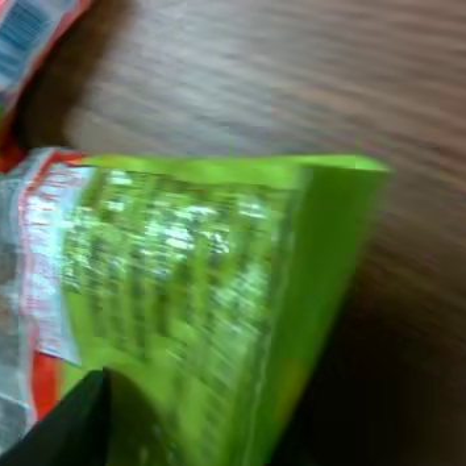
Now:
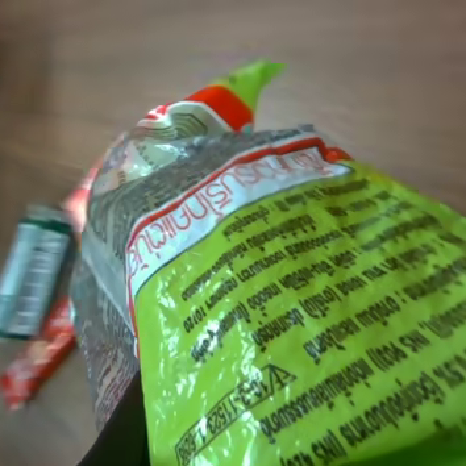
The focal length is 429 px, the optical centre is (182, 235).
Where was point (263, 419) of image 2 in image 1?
moved
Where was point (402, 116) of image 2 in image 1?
out of view
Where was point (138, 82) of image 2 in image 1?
out of view
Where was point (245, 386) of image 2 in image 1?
moved
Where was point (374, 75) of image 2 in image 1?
out of view
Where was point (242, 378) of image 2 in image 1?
moved
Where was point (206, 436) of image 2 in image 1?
moved
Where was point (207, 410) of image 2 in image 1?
moved
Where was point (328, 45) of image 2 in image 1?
out of view
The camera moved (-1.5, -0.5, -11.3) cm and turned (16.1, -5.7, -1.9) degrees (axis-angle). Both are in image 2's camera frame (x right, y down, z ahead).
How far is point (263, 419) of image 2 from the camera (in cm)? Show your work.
In image 1: it moved, so can't triangulate
Depth ≈ 6.0 cm
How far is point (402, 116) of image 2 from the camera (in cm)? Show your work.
In image 1: out of view, so can't triangulate
Depth ≈ 20.2 cm
